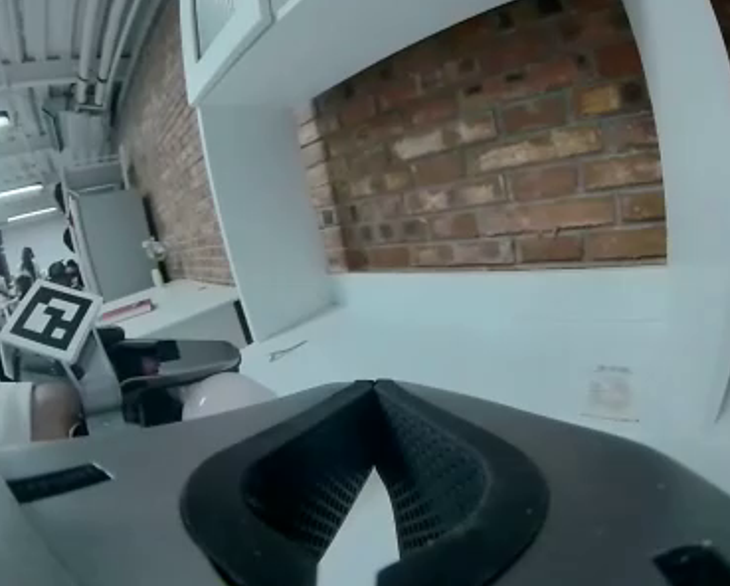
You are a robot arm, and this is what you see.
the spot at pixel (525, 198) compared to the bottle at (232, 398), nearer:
bottle at (232, 398)
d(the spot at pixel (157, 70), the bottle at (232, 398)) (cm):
211.9
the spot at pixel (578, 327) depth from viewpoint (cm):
39.4
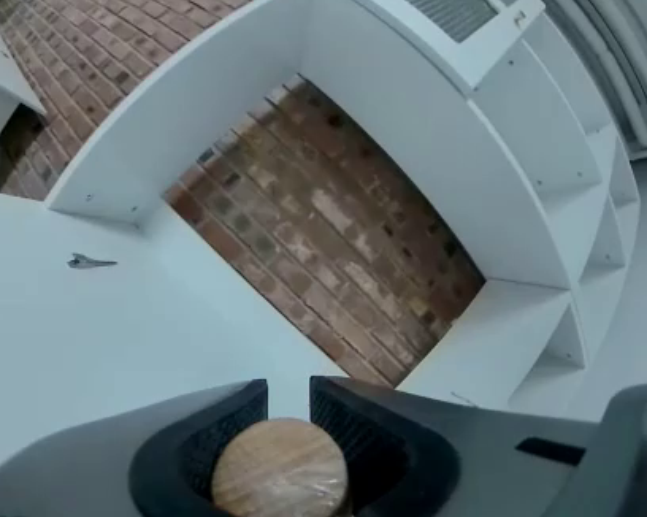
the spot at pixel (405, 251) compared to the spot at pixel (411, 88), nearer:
spot at pixel (411, 88)
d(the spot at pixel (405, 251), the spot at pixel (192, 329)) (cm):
52.3
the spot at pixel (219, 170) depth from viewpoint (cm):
51.1
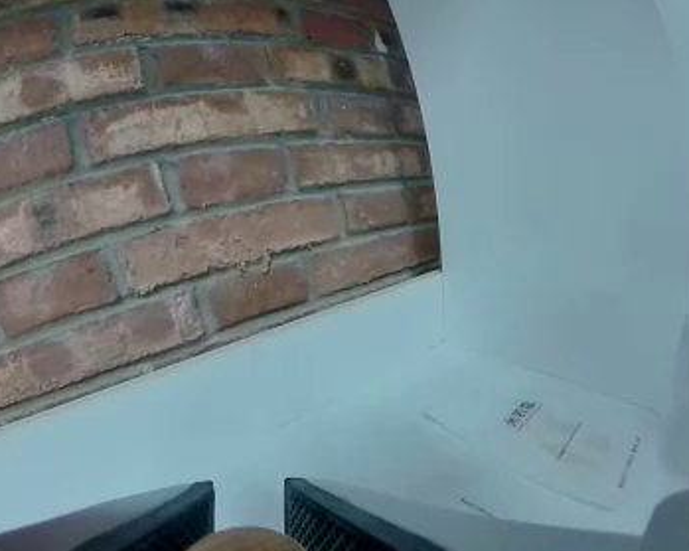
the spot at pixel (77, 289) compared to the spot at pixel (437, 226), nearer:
spot at pixel (77, 289)
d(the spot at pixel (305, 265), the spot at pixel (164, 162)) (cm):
17.4
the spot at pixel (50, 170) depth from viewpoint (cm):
16.5
